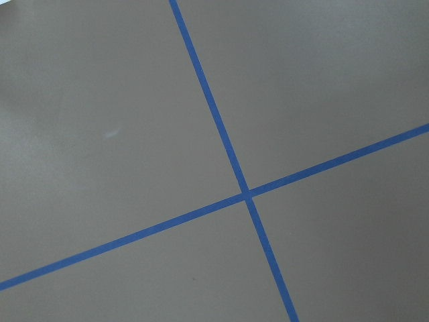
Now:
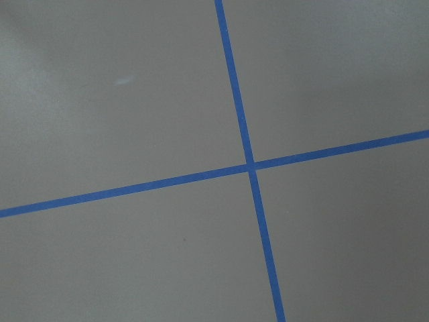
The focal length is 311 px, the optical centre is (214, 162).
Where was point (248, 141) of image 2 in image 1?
[239, 170]
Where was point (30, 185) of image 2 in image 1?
[36, 249]
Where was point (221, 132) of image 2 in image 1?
[212, 166]
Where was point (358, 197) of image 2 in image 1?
[358, 207]
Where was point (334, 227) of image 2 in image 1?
[340, 241]
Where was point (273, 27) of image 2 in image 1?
[244, 59]
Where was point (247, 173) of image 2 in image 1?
[244, 202]
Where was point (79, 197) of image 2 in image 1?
[85, 253]
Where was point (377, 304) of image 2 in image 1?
[398, 312]
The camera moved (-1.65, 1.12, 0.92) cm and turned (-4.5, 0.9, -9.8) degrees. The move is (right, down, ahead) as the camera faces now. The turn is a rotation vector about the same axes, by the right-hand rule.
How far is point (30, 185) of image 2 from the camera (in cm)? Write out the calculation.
Same point in image 1: (36, 249)
Lens distortion: small
Without the rotation = (36, 249) rotated by (4.5, -0.9, 9.8) degrees = (22, 192)
Shift in x = 22 - 30 = -8 px, too small to triangulate
Depth ≈ 40.7 cm
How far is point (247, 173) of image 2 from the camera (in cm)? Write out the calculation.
Same point in image 1: (244, 202)
Lens distortion: small
Without the rotation = (244, 202) rotated by (4.5, -0.9, 9.8) degrees = (234, 182)
Shift in x = 234 - 247 = -13 px
Pixels from centre = 234 - 214 = 20 px
Depth = (focal length · move right - pixels from centre · move ahead) / shift = (311 · (-1.65) - 20 · 0.92) / (-13) = (-513.15 - 18.4) / (-13) = -531.55 / (-13) = 40.9 cm
